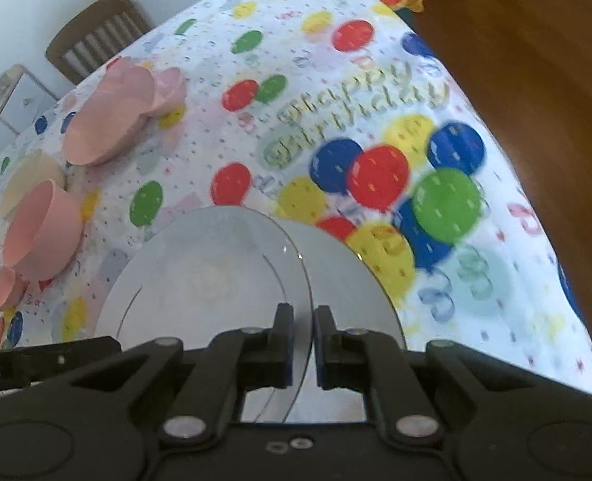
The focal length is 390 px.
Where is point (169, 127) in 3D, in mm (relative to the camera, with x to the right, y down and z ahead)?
(-141, -124, 408)

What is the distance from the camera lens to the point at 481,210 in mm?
219

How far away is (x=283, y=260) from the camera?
17.4 cm

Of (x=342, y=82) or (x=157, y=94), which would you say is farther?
(x=157, y=94)

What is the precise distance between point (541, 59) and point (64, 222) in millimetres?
1470

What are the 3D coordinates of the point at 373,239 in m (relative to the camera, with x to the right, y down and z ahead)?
(0.048, -0.001, 0.244)

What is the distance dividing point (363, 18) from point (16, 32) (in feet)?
4.501

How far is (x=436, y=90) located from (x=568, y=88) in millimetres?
1142

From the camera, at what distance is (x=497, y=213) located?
21.3 cm

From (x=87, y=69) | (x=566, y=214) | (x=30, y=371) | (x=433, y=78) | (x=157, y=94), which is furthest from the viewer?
(x=87, y=69)

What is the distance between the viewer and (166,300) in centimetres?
19.7

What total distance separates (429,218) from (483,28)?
147.4 cm

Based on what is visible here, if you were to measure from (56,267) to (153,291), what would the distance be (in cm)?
24.3

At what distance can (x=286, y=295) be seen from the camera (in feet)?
0.546

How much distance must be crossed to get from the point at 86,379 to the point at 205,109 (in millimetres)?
363

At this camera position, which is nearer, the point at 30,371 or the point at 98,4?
the point at 30,371

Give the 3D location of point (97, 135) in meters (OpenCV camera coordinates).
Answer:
(-0.277, -0.143, 0.487)

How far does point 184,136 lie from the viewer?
38.4 centimetres

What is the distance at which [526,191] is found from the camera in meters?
0.934

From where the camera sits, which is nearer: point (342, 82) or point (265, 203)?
point (265, 203)

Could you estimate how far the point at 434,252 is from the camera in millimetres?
221

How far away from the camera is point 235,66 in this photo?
0.413 m

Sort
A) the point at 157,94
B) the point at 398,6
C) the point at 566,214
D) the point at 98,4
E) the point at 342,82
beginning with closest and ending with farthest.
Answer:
the point at 342,82
the point at 157,94
the point at 566,214
the point at 98,4
the point at 398,6
